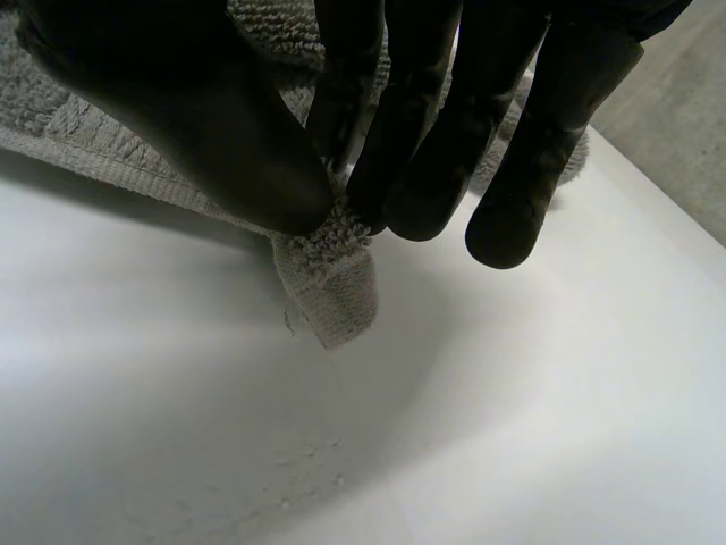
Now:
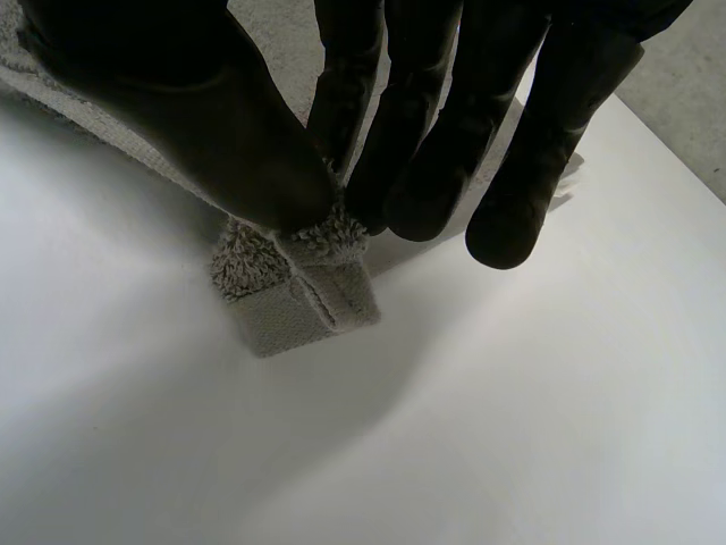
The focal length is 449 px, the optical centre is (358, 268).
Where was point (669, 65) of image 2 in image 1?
out of view
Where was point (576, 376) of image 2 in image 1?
out of view
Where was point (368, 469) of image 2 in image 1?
out of view
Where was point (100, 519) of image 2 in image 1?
out of view
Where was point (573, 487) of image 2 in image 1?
out of view
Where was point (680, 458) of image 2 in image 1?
out of view
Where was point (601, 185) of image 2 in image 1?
out of view
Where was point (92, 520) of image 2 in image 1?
out of view
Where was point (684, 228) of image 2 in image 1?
out of view
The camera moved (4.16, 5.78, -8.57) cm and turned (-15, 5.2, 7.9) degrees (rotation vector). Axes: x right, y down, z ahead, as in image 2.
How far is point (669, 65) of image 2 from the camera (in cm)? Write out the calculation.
In image 1: out of view, so can't triangulate
Estimated depth: about 51.9 cm
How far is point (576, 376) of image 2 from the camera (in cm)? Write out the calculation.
In image 1: out of view, so can't triangulate
Estimated depth: about 22.2 cm
